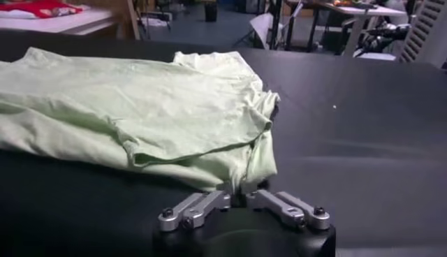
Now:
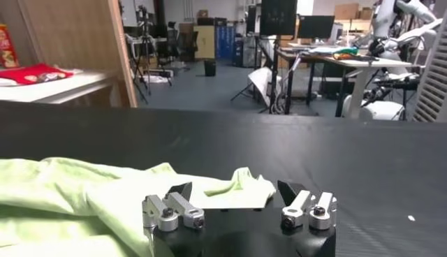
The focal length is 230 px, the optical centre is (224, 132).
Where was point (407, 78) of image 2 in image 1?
[399, 27]
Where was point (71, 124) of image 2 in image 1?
[100, 50]
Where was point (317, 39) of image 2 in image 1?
out of view
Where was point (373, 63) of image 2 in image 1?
[369, 11]
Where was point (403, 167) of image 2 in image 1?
[346, 84]
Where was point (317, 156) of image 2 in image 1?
[289, 76]
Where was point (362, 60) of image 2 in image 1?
[360, 7]
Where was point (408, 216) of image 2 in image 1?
[334, 106]
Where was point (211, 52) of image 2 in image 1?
out of view
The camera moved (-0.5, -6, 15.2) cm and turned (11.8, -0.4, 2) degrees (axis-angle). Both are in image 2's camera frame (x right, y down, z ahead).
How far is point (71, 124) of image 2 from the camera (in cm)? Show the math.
Same point in image 1: (100, 50)
Lens distortion: small
Without the rotation = (100, 50) rotated by (-11.8, 0.4, -2) degrees = (106, 105)
Parallax in x = 106 - 71 = 35 px
Pixels from centre = 106 - 224 = -118 px
Depth = (focal length * move right - pixels from centre * move ahead) / parallax = (230 * (-0.5) - (-118) * 15.2) / 35 = (-115 - (-1793.6)) / 35 = 1678.6 / 35 = 48.0 cm
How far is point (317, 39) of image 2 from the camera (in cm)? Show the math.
Same point in image 1: out of view, so can't triangulate
Depth ~ 354.4 cm
